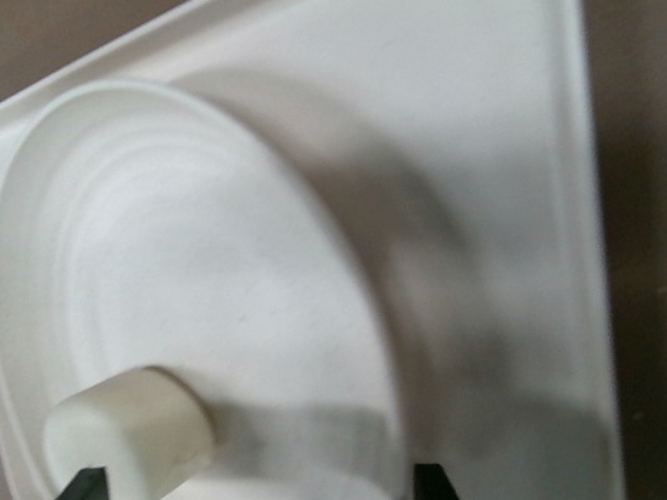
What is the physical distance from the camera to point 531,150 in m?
0.127

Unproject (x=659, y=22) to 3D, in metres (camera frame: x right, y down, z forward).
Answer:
(0.063, -0.044, 0.114)

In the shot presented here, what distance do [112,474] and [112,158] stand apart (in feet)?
0.361

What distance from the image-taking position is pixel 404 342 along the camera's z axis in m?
0.153

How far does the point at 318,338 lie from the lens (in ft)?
0.553

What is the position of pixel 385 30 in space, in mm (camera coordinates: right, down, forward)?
(13, -54, 142)

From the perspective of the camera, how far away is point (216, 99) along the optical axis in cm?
17.8

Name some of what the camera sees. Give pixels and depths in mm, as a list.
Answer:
- bun (128, 436): 172 mm
- plate (194, 259): 192 mm
- tray (511, 145): 129 mm

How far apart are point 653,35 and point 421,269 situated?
7.0cm

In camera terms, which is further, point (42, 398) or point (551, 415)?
point (42, 398)

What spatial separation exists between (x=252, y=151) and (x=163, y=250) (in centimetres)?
5.6

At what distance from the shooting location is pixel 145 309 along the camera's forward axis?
21.0cm

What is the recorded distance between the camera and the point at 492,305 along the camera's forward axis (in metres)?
0.137

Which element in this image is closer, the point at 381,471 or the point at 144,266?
the point at 381,471

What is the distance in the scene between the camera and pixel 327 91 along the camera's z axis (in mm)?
154

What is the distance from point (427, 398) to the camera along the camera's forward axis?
152 mm

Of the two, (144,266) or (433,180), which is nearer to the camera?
(433,180)

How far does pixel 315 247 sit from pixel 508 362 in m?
0.062
